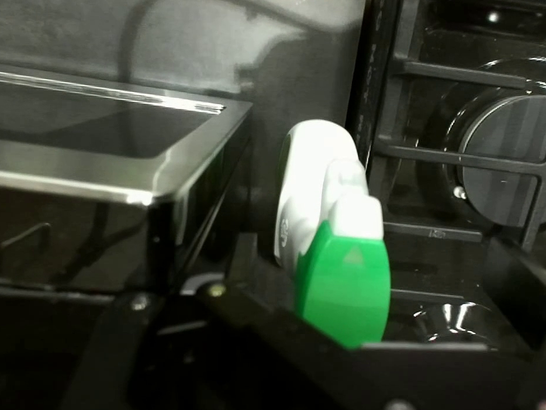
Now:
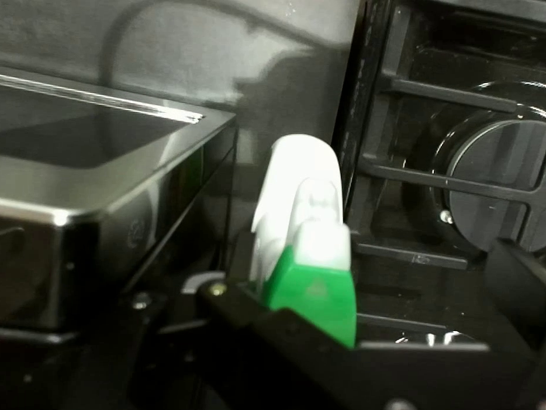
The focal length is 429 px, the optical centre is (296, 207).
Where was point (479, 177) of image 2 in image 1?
[491, 152]
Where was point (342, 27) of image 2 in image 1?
[351, 13]
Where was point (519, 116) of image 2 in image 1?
[528, 92]
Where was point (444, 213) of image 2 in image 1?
[458, 189]
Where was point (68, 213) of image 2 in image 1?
[152, 195]
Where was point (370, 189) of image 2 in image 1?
[386, 169]
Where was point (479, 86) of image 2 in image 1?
[488, 64]
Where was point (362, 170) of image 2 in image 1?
[378, 151]
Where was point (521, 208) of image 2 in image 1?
[532, 180]
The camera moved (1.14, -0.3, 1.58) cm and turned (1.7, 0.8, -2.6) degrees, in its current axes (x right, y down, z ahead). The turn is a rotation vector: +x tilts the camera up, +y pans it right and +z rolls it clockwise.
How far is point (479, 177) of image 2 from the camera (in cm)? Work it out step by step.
In image 1: (491, 152)
Lens distortion: small
Corrected for the turn = (491, 152) rotated by (-1.7, -0.8, 2.6) degrees = (485, 174)
Disparity in x = 485 − 479 = 6 px, too small to triangulate
Depth ≈ 34.3 cm
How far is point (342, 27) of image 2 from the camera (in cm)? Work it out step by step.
In image 1: (351, 13)
Lens distortion: small
Corrected for the turn = (351, 13) rotated by (-1.7, -0.8, 2.6) degrees = (353, 31)
Disparity in x = 353 − 342 = 11 px
Pixels from centre = 353 − 296 = 57 px
Depth = (focal length × move right − pixels from centre × move ahead) / disparity = (429 × 1.14 − 57 × 1.58) / 11 = (489.06 − 90.06) / 11 = 399 / 11 = 36.3 cm
